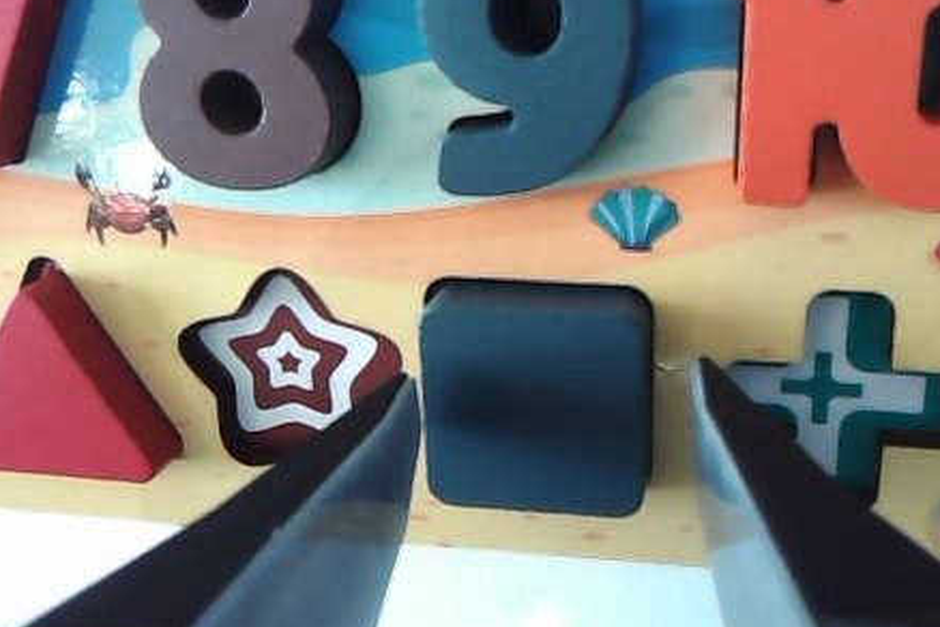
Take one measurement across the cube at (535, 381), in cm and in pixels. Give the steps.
Real size ~ 3.6 cm
Endpoints: (531, 511), (539, 282)
Size in pixels = sqrt((539 - 531)**2 + (511 - 282)**2) = 229 px
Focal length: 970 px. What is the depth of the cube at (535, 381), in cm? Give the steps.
Depth = focal length * real size / size in pixels = 970 * 3.6 / 229 = 15.2 cm
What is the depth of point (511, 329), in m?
0.142
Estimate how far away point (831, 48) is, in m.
0.120
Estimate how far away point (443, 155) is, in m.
0.138
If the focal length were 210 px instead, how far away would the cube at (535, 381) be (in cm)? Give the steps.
Depth = focal length * real size / size in pixels = 210 * 3.6 / 229 = 3.3 cm
